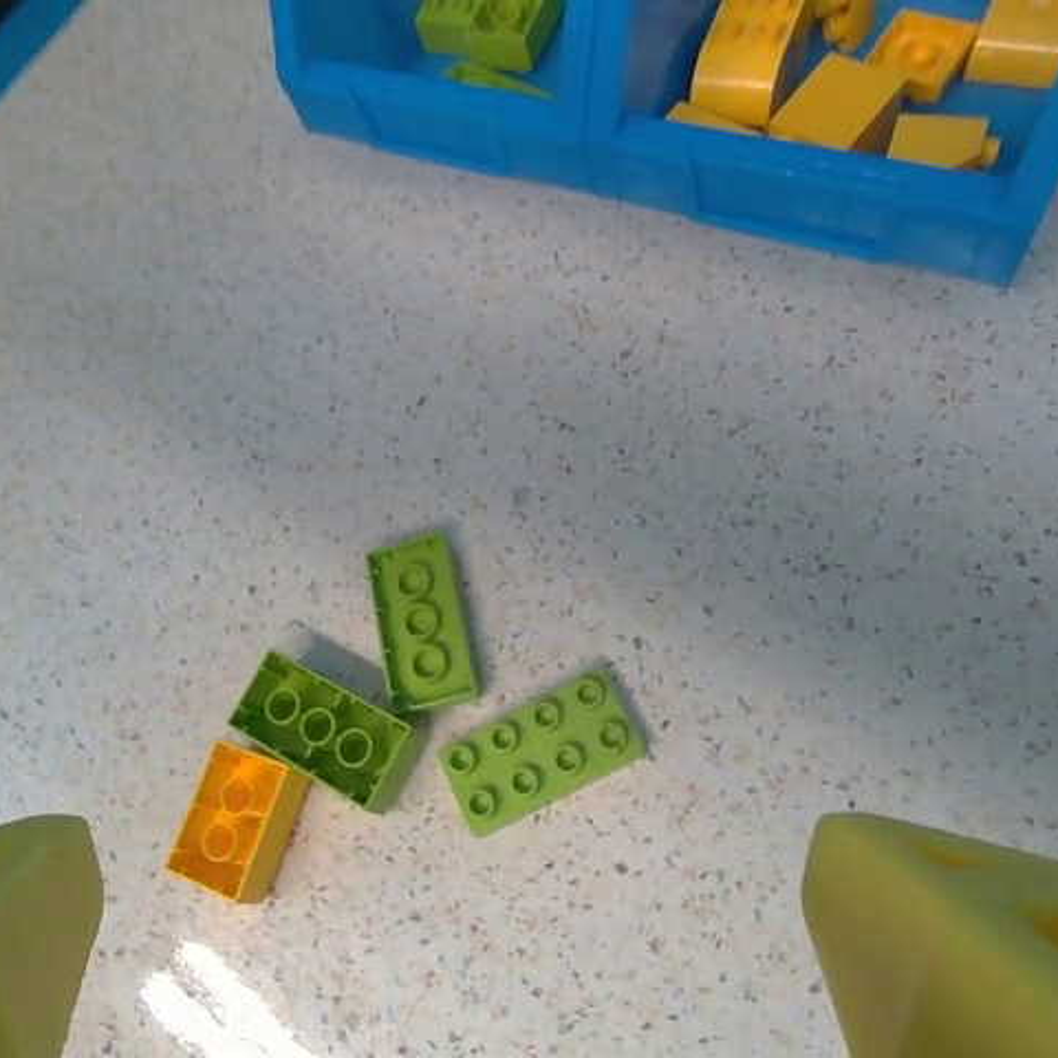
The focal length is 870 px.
Question: Which side of the orange lego near [241, 821], right or left, should a spoon go if it must sit between the orange lego near [241, 821] and the green lego near [563, 739] in the picture?
Answer: Right

Question: To drag the green lego near [563, 739] away from the orange lego near [241, 821], should I pull it leftward in the picture?
Answer: No

